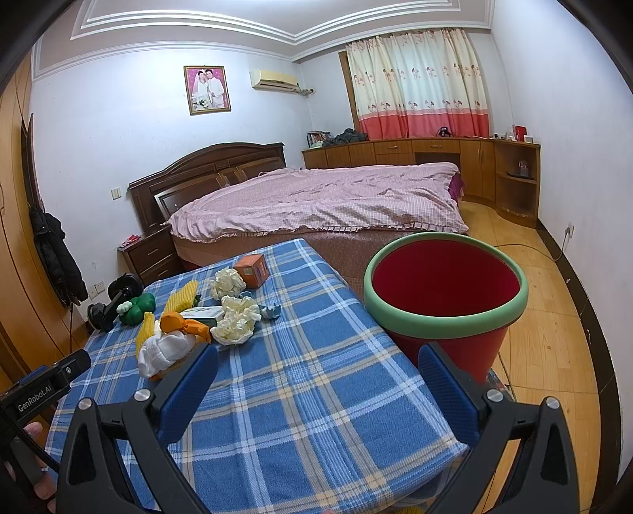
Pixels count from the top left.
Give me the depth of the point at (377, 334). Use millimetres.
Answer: About 263 millimetres.
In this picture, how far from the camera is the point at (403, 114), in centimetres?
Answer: About 260.2 centimetres.
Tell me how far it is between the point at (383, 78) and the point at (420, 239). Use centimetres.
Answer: About 333.1 centimetres.
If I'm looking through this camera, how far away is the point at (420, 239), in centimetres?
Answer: About 40.0 centimetres.
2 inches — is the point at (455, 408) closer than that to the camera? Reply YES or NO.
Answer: NO.
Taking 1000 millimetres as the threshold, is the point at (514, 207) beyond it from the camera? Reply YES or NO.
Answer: YES.
